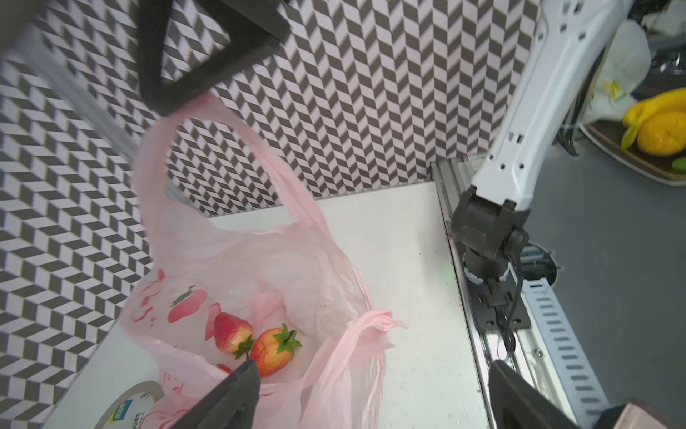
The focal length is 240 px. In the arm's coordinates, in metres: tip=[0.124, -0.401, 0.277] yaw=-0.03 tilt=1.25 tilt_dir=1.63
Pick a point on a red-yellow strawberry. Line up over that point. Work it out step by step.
Red-yellow strawberry: at (275, 346)
Spot straight below the gripper: below the picture
Offset right in the picture ~ -0.190 m
Offset up in the picture ~ 0.103 m
Picture right, in the arm's axes = (cos(yaw), sin(yaw)) = (cos(-0.03), sin(-0.03)) = (1.000, -0.030)
Picture up, in the arm's axes = (-sin(yaw), cos(yaw)) = (0.030, 1.000)
Move = offset right * picture right + offset up * picture up = -0.190 * (1.000, -0.030) + 0.103 * (0.030, 1.000) = (-0.187, 0.109) m
New position = tip + move = (0.124, -0.401) + (-0.187, 0.109) = (-0.063, -0.292) m
Length of the move = sqrt((-0.187)**2 + 0.109**2) = 0.216 m
Lined up to begin with (within 0.02 m)? 0.216 >= 0.02, so no
